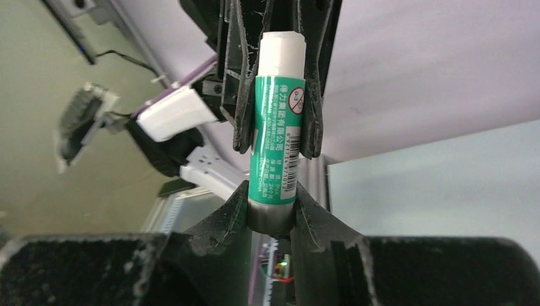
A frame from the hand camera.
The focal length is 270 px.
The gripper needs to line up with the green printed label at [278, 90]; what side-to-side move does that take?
Right 0.3 cm
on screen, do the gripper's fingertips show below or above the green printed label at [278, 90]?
Below
